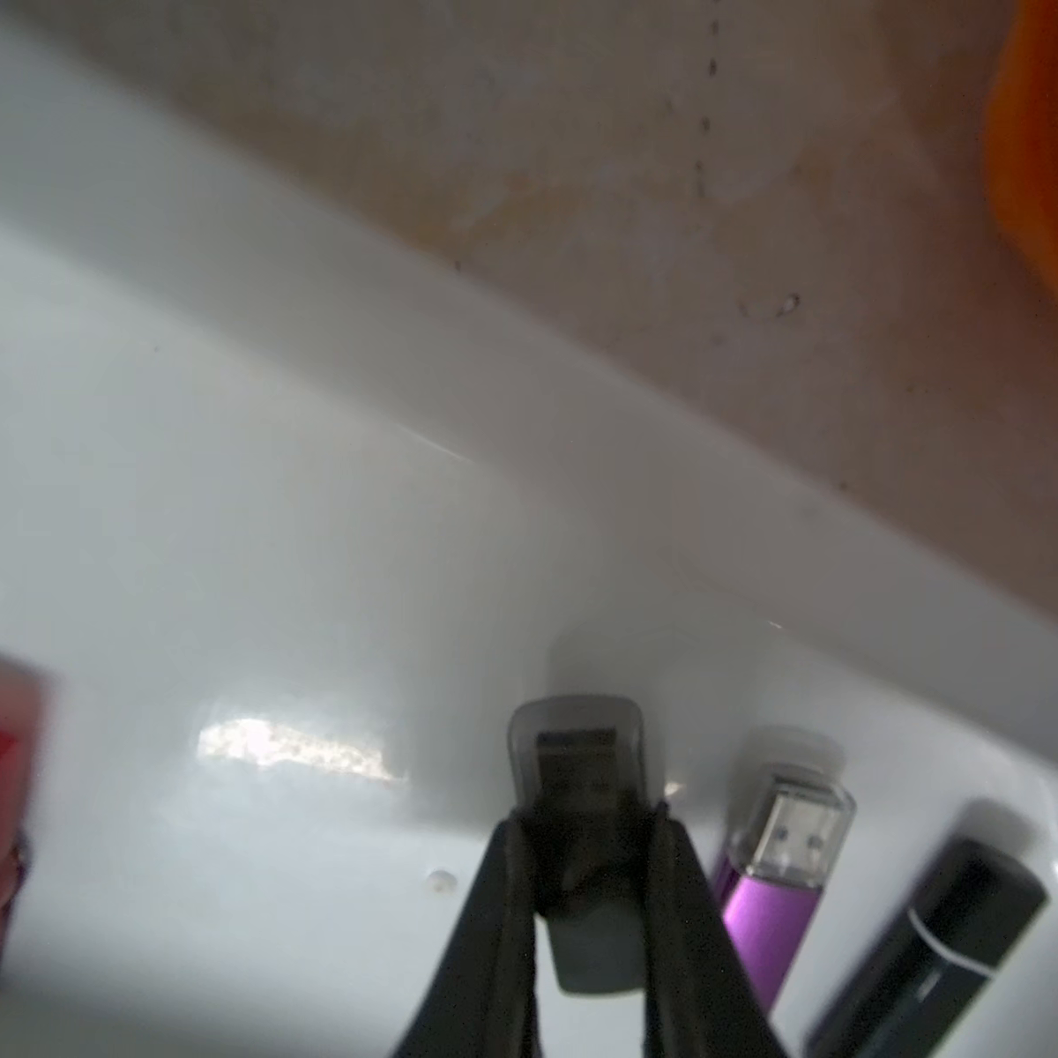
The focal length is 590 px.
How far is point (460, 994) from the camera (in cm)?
6.1
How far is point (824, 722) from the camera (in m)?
0.10
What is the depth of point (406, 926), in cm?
10.3
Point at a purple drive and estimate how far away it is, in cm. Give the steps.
Location: (785, 843)
Edge pixels: (722, 863), (817, 903)
Size in the image = √((817 - 722)² + (903 - 863)²) = 103 px
Real size ≈ 1.7 cm
Depth = focal length · real size / size in the image = 590 · 1.7 / 103 = 9.7 cm
